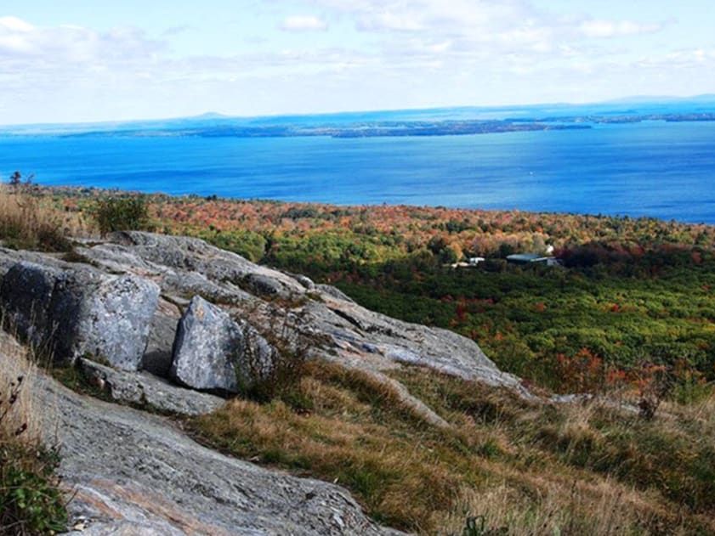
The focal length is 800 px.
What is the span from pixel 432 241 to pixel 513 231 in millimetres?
9748

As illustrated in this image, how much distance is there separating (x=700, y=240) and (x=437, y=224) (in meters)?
18.3

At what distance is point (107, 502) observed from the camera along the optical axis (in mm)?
3746

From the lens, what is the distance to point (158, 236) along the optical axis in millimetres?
13932

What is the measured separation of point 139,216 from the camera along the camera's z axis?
15727 millimetres

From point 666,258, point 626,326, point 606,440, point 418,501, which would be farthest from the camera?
point 666,258

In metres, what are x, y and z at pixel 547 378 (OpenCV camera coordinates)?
(3.00, 1.75, 12.61)

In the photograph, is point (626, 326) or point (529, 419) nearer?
point (529, 419)

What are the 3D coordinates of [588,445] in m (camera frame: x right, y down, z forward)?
(2.35, 1.81, 8.11)

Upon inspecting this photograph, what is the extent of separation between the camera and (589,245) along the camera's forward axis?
48679 millimetres

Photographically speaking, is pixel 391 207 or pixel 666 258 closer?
pixel 666 258

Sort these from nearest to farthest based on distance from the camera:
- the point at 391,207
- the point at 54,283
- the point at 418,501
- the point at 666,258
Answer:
1. the point at 418,501
2. the point at 54,283
3. the point at 666,258
4. the point at 391,207

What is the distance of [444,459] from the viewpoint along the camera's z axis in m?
6.75

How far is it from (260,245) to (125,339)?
36687 mm

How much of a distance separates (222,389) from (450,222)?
53.0 metres

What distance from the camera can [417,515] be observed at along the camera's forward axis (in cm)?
537

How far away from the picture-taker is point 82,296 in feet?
22.8

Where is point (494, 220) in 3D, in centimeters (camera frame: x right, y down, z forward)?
(1068, -371, 6217)

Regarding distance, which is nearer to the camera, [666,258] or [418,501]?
[418,501]

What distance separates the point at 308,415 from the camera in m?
7.32

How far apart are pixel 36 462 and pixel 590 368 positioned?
11.4 metres

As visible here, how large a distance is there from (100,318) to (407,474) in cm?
302

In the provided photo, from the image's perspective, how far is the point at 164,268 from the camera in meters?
11.3
